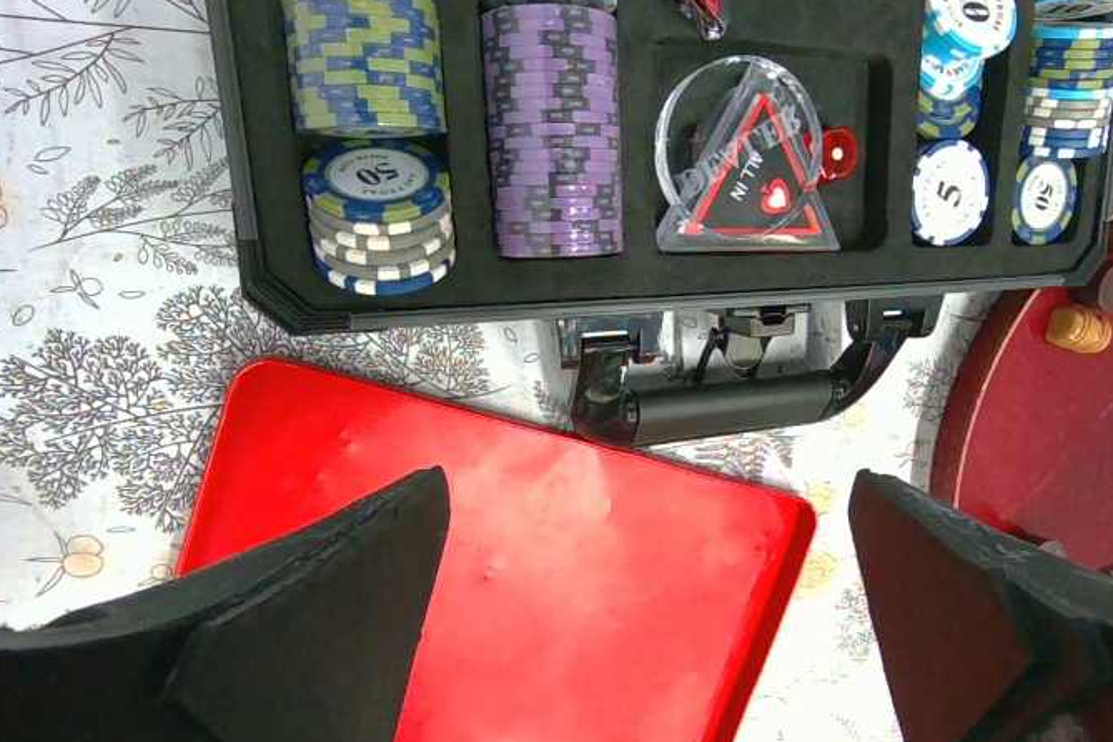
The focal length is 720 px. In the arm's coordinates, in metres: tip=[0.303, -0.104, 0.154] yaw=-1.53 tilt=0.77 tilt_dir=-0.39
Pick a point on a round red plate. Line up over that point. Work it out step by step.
Round red plate: pixel (1065, 418)
Where the gripper would land: (516, 383)
Gap right in the image ≈ 0.301 m
Gap up in the image ≈ -0.037 m
Image right, in the arm's axes = (cos(yaw), sin(yaw)) = (cos(-1.53), sin(-1.53)) = (0.041, -0.999)
Image up, in the arm's axes = (-sin(yaw), cos(yaw)) = (0.999, 0.041)
Move = gap right · image right + gap up · image up = 0.301 · (0.041, -0.999) + (-0.037) · (0.999, 0.041) = (-0.025, -0.302) m
Target = tip + move = (0.303, -0.104) + (-0.025, -0.302) = (0.278, -0.406) m
Distance to move = √((-0.025)² + (-0.302)²) = 0.303 m
Already lined up (within 0.02 m)? 0.303 ≥ 0.02, so no
